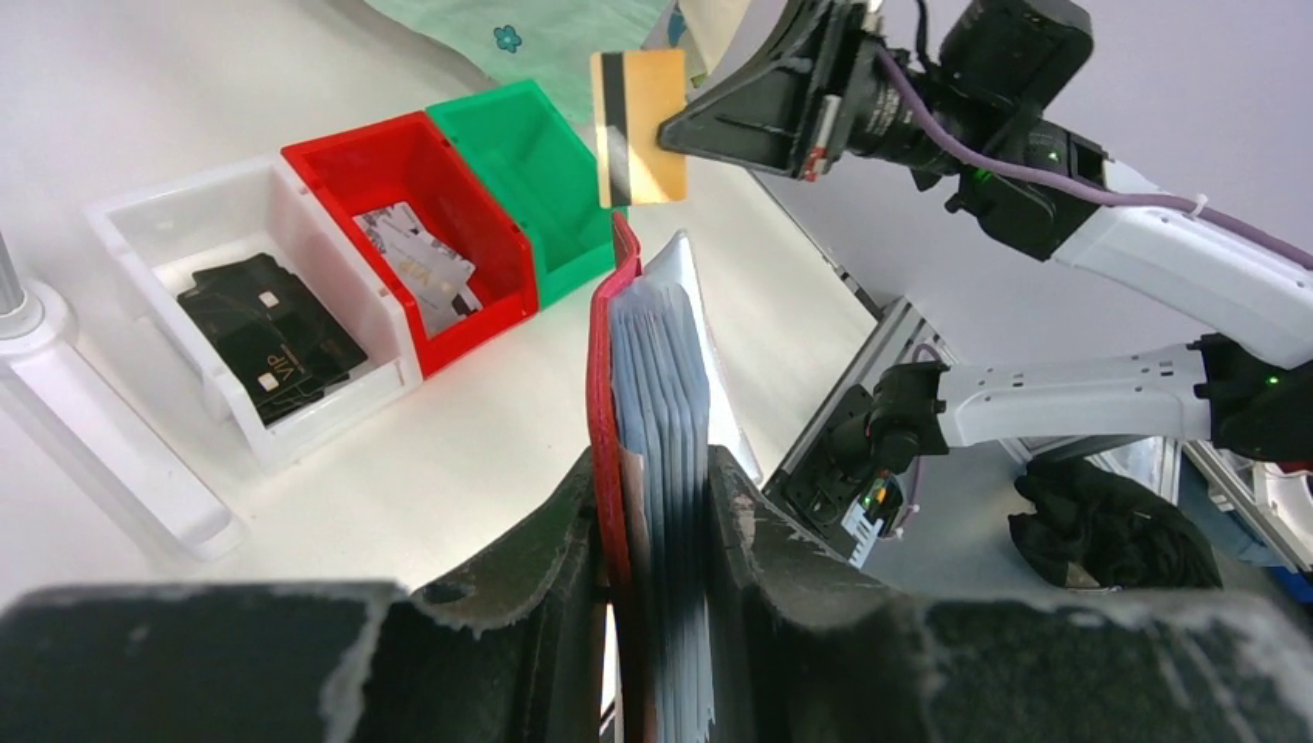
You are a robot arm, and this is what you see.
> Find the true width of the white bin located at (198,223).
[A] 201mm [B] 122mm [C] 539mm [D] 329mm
B
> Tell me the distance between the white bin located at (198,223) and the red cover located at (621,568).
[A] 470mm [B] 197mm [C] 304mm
A
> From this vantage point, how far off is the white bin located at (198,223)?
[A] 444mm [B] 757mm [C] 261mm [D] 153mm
A
